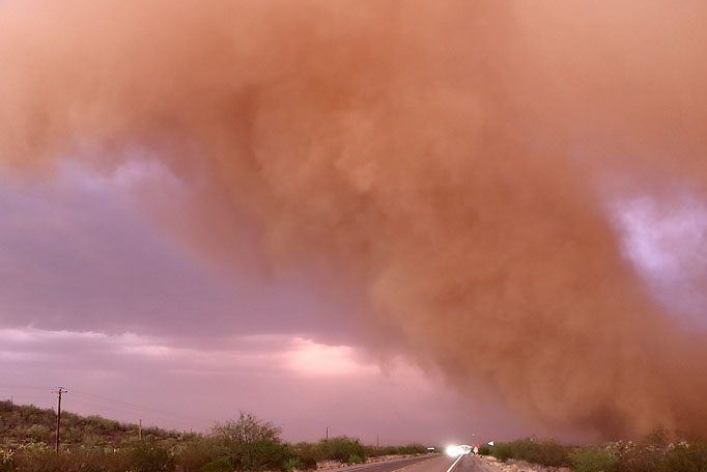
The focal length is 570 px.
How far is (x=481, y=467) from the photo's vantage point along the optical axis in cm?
4245

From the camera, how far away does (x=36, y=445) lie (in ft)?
90.7

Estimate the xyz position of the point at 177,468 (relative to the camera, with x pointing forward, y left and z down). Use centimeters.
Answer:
(2439, 765, 1008)

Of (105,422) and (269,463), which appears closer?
(269,463)

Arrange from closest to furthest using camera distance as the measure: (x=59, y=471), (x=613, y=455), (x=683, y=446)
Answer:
(x=59, y=471)
(x=683, y=446)
(x=613, y=455)

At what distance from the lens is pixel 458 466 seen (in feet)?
139

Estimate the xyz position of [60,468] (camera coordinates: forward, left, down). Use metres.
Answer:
(16.40, 8.72, 6.93)

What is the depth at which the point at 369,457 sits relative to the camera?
65077mm

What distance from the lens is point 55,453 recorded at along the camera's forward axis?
17158 millimetres

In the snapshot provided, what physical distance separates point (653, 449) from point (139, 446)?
67.1 feet

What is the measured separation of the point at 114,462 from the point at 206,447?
34.6ft

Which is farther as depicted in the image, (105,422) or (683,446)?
(105,422)

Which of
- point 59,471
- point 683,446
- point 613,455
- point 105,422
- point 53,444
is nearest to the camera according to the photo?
point 59,471

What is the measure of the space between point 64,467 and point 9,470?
7.92ft

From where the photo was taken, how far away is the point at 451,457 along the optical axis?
237 ft

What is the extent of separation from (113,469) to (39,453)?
2.77 metres

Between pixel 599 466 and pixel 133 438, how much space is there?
35.2m

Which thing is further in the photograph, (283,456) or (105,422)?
(105,422)

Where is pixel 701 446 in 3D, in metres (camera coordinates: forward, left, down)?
(20.40, -11.43, 7.00)

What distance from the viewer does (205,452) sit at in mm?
27819

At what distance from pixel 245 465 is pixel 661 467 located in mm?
18977

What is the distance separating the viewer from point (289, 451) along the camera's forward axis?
35.7 meters

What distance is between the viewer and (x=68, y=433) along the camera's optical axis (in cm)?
4216
